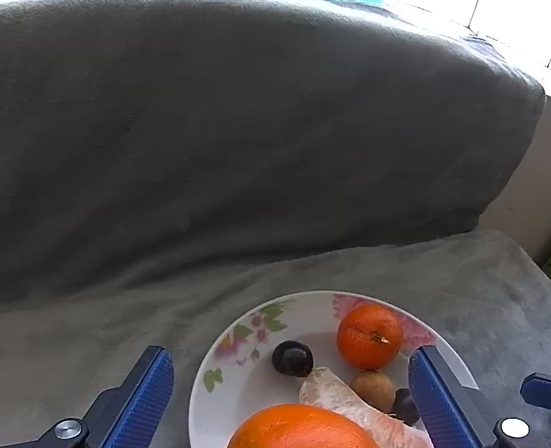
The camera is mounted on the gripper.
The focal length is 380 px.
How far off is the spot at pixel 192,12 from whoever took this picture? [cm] 18.8 cm
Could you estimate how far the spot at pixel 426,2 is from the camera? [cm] 105.3 cm
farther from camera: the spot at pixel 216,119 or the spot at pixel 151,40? the spot at pixel 216,119
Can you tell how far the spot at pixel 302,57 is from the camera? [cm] 23.0 cm
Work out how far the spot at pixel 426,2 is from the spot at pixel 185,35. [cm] 120.0 cm
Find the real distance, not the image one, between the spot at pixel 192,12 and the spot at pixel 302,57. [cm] 7.7 cm
